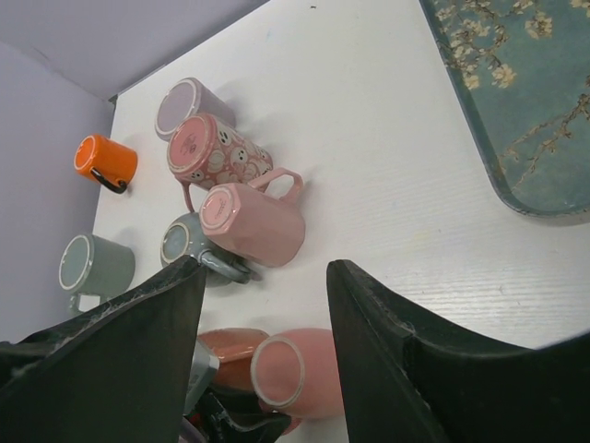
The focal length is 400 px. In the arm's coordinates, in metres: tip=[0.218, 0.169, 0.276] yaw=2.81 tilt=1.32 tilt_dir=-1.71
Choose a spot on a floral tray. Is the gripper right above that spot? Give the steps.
Floral tray: at (554, 62)
Going straight down, the gripper lands at: (454, 331)
Gap right in the image ≈ 0.125 m
Gap up in the image ≈ 0.229 m
Image right, in the arm's axes = (cos(yaw), sin(yaw)) = (cos(2.81), sin(2.81)) = (-0.946, 0.326)
Image up, in the arm's axes = (-sin(yaw), cos(yaw)) = (-0.326, -0.946)
Move = gap right · image right + gap up · image up = 0.125 · (-0.946, 0.326) + 0.229 · (-0.326, -0.946) = (-0.193, -0.176) m
New position = tip + move = (0.218, 0.169) + (-0.193, -0.176) = (0.025, -0.007) m
Distance to move = √((-0.193)² + (-0.176)²) = 0.261 m
Lined up (within 0.02 m)? 0.261 ≥ 0.02, so no
